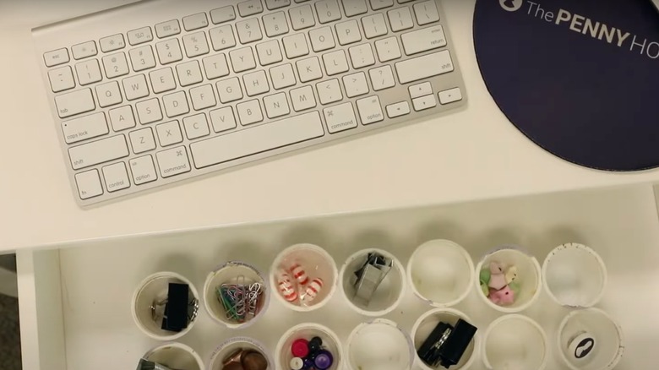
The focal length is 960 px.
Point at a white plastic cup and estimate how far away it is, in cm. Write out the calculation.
Pixel: (156, 294)
Endpoints: (151, 337), (164, 272)
Span in the image = √((164 − 151)² + (337 − 272)²) = 66 px
Real span ≈ 5.2 cm
Depth = focal length × real span / span in the image = 960 × 5.2 / 66 = 75.6 cm
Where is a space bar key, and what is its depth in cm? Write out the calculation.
Pixel: (256, 140)
Endpoints: (192, 155), (322, 123)
Span in the image = √((322 − 192)² + (155 − 123)²) = 134 px
Real span ≈ 9.1 cm
Depth = focal length × real span / span in the image = 960 × 9.1 / 134 = 65.2 cm
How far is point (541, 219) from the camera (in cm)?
78.5
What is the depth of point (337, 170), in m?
0.66
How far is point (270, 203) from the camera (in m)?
0.65
